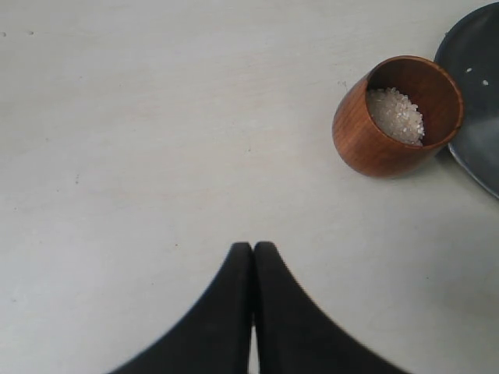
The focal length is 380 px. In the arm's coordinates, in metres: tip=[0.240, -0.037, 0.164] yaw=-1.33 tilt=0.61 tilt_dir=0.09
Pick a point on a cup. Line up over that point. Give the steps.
Cup: at (374, 143)
Spot straight below the gripper: (226, 267)
Error right in the image ≈ 0.091 m
Error up in the image ≈ 0.078 m
Image right, in the arm's axes = (cos(yaw), sin(yaw)) = (cos(-1.33), sin(-1.33)) = (0.238, -0.971)
Image up, in the arm's axes = (-sin(yaw), cos(yaw)) = (0.971, 0.238)
Move = error right × image right + error up × image up = 0.091 × (0.238, -0.971) + 0.078 × (0.971, 0.238) = (0.097, -0.070) m
New position = tip + move = (0.240, -0.037) + (0.097, -0.070) = (0.337, -0.107) m
Distance to move = √(0.097² + (-0.070)²) = 0.120 m
Already lined up (within 0.02 m)? 0.120 ≥ 0.02, so no
